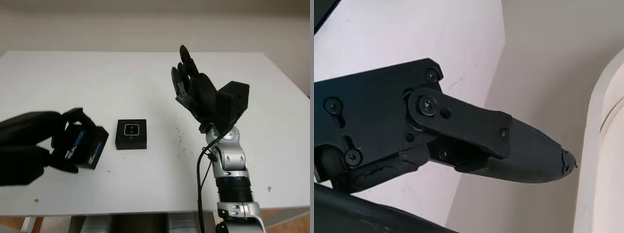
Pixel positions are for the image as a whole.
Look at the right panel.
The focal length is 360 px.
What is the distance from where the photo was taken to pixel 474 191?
3.377 feet

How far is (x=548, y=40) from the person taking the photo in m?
1.314

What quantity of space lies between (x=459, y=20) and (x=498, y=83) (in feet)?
1.888

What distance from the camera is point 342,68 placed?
368 millimetres

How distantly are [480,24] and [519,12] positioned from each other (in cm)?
66.8

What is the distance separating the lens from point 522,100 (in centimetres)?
120.1

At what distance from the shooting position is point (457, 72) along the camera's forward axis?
27.40 inches

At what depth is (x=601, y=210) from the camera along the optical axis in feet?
3.059

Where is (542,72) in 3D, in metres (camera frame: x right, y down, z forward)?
(0.247, -0.148, 1.251)

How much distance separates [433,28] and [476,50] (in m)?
0.232

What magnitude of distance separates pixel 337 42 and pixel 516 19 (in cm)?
111.2

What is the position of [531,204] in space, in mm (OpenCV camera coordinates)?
(174, 246, 1001)

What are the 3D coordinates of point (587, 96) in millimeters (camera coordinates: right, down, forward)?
(379, -61, 1173)

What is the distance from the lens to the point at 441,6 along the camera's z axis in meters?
0.590

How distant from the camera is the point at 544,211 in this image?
3.231ft

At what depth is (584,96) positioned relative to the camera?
117.7 cm
